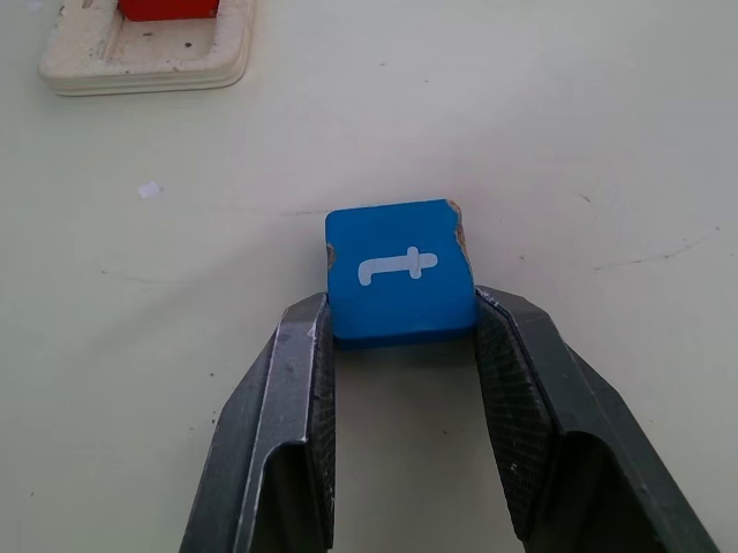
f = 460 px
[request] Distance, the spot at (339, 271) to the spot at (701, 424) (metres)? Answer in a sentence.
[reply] The 3D distance between the spot at (339, 271) and the spot at (701, 424) comes to 0.080 metres.
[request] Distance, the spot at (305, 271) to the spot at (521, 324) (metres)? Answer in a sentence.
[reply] The 3D distance between the spot at (305, 271) and the spot at (521, 324) comes to 0.055 metres.
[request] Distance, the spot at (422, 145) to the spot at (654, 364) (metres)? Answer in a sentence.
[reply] The 3D distance between the spot at (422, 145) and the spot at (654, 364) comes to 0.077 metres.
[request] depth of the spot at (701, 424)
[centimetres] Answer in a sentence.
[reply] The depth of the spot at (701, 424) is 9.1 centimetres.
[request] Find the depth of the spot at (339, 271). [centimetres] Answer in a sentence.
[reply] In camera coordinates, the spot at (339, 271) has a depth of 9.7 centimetres.
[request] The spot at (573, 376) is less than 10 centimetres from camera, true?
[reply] yes
